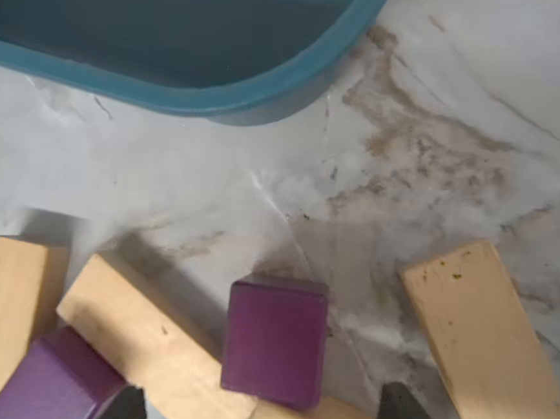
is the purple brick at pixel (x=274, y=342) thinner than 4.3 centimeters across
yes

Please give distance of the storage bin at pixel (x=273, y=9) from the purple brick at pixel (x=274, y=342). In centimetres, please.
11.3 centimeters

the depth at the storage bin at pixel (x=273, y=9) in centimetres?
17.0 centimeters

